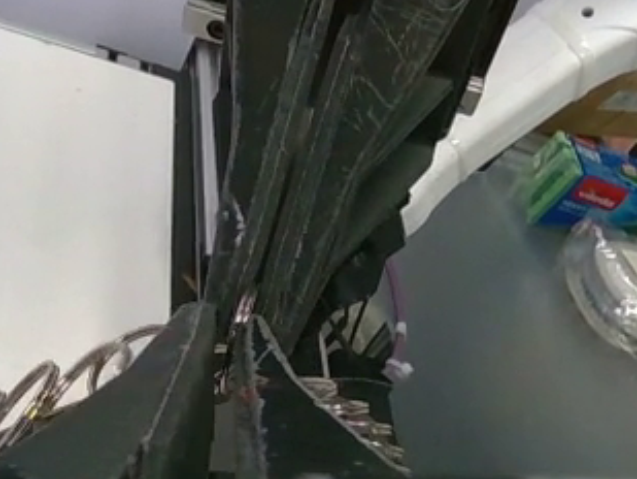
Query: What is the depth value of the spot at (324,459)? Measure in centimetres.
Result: 8.2 centimetres.
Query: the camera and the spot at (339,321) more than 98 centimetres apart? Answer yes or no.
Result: No.
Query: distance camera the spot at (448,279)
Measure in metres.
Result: 0.702 metres.
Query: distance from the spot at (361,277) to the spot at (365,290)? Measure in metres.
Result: 0.017 metres.
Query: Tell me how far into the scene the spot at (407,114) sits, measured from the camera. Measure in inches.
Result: 6.5 inches.
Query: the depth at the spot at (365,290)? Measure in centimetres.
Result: 49.8 centimetres.
